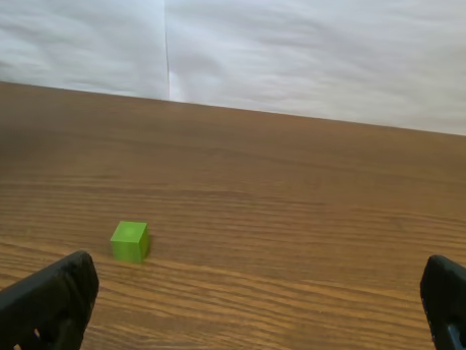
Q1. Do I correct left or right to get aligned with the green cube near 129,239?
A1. left

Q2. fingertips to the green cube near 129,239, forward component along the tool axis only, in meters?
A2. 0.164

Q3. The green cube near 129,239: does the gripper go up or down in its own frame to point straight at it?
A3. down

